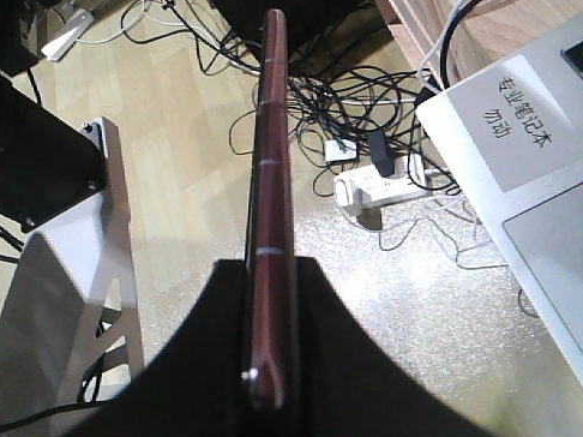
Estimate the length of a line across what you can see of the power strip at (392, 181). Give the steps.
True size ~ 19.5 cm
Edges: (335, 197), (424, 173)
Size in the image = sqrt((424 - 335)**2 + (197 - 173)**2) = 92 px
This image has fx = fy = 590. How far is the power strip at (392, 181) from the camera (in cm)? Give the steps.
Depth = focal length * true size / size in the image = 590 * 19.5 / 92 = 125.1 cm
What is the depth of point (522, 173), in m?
0.343
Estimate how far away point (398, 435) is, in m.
0.063
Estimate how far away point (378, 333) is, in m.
1.128
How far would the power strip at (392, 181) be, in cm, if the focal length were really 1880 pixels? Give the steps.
Depth = focal length * true size / size in the image = 1880 * 19.5 / 92 = 398.5 cm
